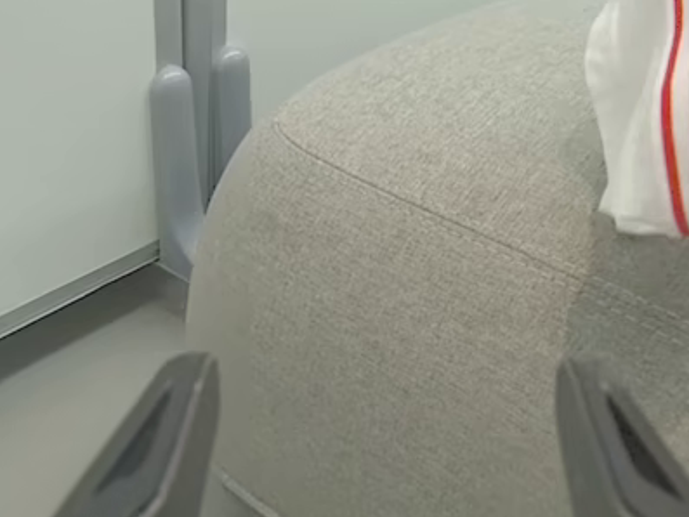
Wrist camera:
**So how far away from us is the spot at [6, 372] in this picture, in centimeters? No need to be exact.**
72 cm

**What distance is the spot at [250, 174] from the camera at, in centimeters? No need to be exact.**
44 cm

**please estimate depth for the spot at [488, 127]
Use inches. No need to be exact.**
16 in

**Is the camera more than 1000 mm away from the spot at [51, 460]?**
nope

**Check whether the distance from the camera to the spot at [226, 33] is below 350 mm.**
nope

